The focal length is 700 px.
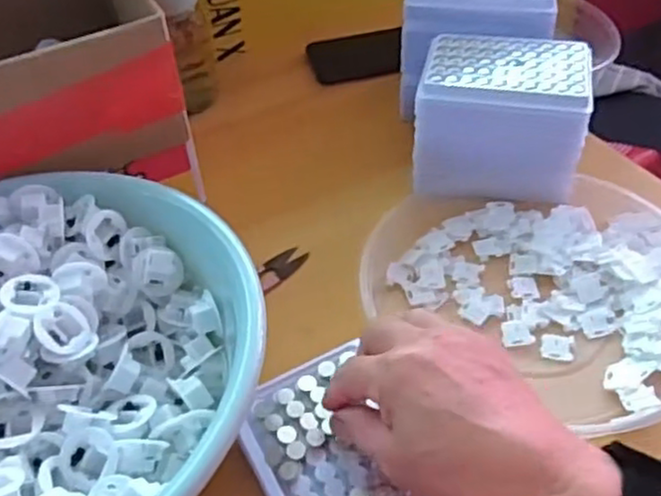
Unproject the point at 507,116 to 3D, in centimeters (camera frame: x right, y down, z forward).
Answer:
(14.3, -10.7, 56.9)

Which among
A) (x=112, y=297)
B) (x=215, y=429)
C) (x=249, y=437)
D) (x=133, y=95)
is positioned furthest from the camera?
(x=133, y=95)

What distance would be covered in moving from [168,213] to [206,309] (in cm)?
7.8

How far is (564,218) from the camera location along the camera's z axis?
0.583 meters

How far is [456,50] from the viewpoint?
23.88 inches

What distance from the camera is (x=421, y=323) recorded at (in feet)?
1.329

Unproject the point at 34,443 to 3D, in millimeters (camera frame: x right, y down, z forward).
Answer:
(-173, 114, 411)

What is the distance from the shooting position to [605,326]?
521 millimetres

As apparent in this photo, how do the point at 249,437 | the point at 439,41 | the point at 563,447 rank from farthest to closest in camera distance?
the point at 439,41, the point at 249,437, the point at 563,447

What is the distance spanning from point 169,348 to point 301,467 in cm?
12.6

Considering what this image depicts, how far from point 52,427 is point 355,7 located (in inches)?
38.90

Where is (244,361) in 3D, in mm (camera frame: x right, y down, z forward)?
(-49, 64, 400)

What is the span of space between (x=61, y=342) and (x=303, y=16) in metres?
0.935

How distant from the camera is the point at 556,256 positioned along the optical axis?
1.823ft

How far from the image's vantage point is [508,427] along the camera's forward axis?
13.12 inches

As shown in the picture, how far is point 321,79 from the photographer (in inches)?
31.47

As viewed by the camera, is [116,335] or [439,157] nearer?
[116,335]

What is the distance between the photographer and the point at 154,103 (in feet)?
1.867

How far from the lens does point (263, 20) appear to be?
122.7 cm

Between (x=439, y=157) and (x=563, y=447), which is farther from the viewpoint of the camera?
(x=439, y=157)

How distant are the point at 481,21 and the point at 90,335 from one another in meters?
0.430

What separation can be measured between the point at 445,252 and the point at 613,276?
5.12 inches

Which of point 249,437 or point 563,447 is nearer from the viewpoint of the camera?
point 563,447
